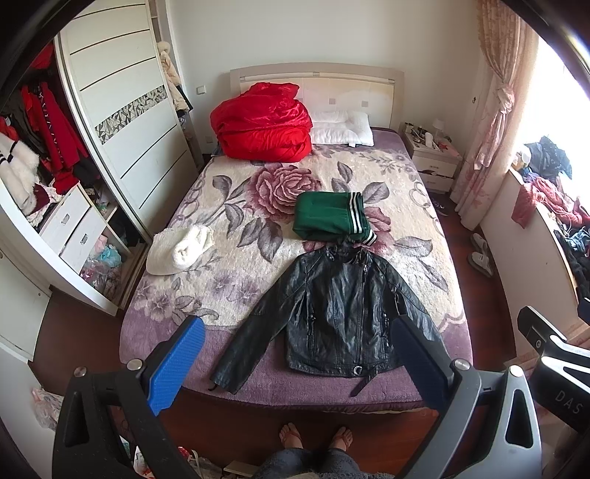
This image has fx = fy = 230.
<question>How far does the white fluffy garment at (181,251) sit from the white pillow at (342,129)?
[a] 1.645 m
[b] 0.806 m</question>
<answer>a</answer>
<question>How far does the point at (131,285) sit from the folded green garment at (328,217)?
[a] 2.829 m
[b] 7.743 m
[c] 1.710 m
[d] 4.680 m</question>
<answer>c</answer>
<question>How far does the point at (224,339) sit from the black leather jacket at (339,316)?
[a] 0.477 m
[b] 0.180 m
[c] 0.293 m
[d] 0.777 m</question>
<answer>a</answer>
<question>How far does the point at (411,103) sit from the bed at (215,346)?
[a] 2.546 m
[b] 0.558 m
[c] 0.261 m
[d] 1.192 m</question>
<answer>a</answer>
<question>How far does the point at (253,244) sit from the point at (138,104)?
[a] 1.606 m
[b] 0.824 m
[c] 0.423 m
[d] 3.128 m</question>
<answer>a</answer>
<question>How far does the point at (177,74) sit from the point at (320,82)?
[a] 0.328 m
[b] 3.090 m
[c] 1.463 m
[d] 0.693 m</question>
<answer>c</answer>
